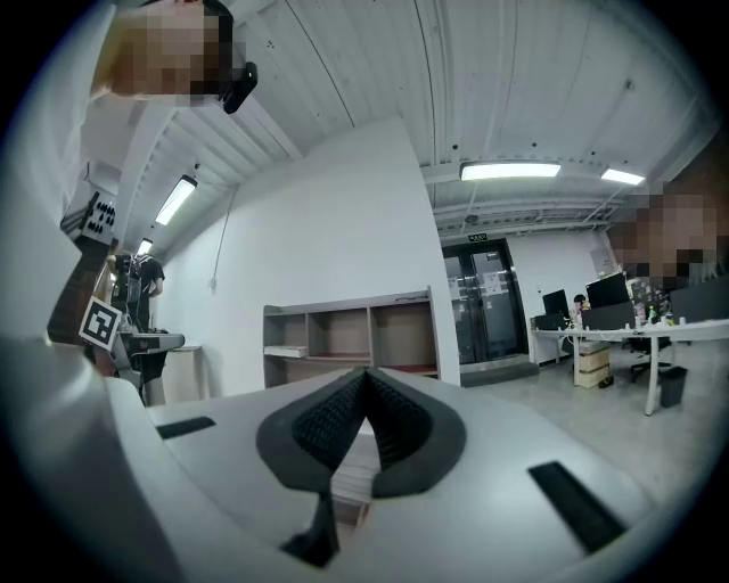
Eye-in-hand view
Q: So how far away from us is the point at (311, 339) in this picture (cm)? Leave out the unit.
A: 79.1
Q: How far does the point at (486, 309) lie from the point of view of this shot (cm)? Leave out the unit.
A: 301.5
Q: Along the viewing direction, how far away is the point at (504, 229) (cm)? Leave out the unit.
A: 281.6
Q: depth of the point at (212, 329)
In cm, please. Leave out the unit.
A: 125.6
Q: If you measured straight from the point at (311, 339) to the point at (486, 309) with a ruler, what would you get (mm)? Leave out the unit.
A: 3451
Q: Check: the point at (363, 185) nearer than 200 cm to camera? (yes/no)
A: Yes.
